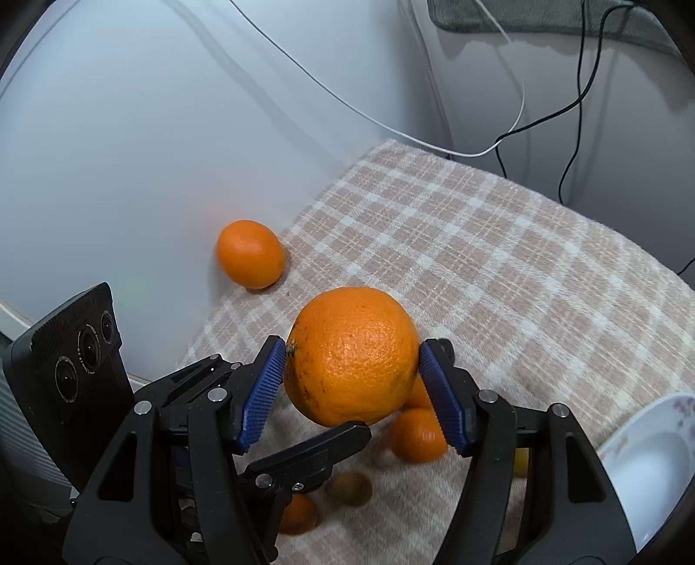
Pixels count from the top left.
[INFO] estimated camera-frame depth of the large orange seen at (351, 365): 10.1 centimetres
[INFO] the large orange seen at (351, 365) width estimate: 5.9 centimetres
